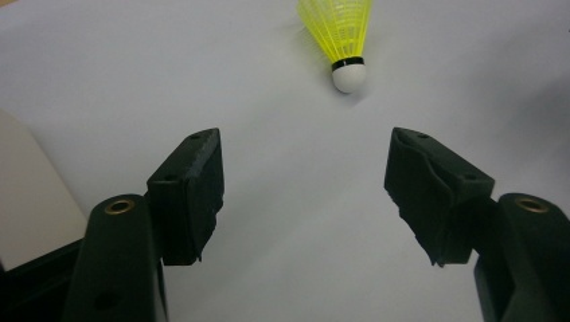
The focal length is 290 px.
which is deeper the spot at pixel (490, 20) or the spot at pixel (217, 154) spot at pixel (490, 20)
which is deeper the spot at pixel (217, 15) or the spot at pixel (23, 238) spot at pixel (217, 15)
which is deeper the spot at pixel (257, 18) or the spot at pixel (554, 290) spot at pixel (257, 18)
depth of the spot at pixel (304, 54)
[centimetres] 26.4
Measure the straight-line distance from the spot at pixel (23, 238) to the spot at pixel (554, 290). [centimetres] 24.4
